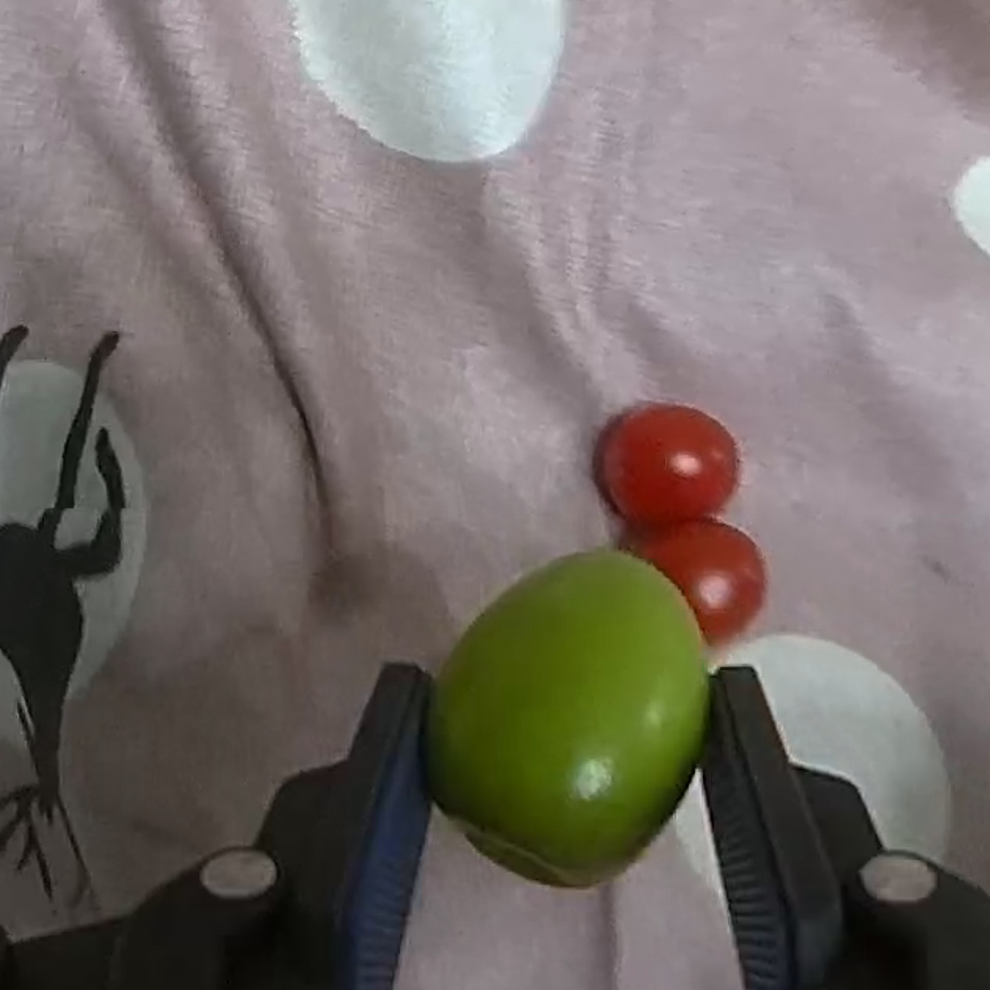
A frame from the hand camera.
(1) To touch the green fruit at [571, 700], would the camera have to travel farther than the small red tomato at [667, 458] is from it?
Solution: No.
(2) Compared with the green fruit at [571, 700], does the small red tomato at [667, 458] have more room between it and the photo's top edge?
Solution: No.
(3) A helper must lay a rope straight from the camera to one object. Which requires the shortest rope, the small red tomato at [667, 458] or the green fruit at [571, 700]?
Solution: The green fruit.
